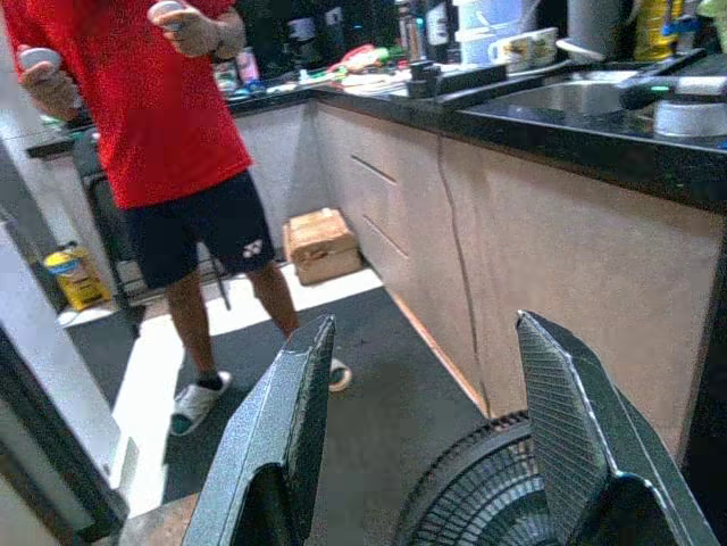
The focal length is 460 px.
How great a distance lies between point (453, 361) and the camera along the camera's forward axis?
130.9 cm

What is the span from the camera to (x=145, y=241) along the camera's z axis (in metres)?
1.14

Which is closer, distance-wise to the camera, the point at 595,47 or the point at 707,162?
the point at 707,162

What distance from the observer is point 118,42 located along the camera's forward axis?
0.96m

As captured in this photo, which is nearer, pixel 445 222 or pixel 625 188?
pixel 625 188

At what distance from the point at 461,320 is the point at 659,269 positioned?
65.7 centimetres

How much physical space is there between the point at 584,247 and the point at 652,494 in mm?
627

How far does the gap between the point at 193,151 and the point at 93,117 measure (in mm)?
228

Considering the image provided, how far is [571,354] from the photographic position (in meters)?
0.08

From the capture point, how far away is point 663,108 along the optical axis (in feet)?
1.57

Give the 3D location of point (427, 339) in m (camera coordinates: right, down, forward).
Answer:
(0.199, 0.217, 1.494)

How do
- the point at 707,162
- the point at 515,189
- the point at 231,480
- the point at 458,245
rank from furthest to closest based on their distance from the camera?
the point at 458,245
the point at 515,189
the point at 707,162
the point at 231,480

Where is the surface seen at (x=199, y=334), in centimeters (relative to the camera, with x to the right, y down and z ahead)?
(-48.0, 18.1, 133.7)

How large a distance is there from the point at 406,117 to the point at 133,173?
647 mm

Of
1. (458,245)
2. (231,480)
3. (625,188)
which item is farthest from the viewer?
(458,245)

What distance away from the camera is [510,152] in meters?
0.73

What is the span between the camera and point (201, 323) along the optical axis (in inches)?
52.33

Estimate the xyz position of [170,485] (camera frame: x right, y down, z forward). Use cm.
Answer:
(-50.0, 54.7, 118.9)

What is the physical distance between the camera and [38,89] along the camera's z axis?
87.7 centimetres

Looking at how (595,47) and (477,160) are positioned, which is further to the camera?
(595,47)

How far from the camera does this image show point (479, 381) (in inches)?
45.86

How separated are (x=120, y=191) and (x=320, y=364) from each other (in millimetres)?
1172

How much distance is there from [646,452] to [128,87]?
115.3cm
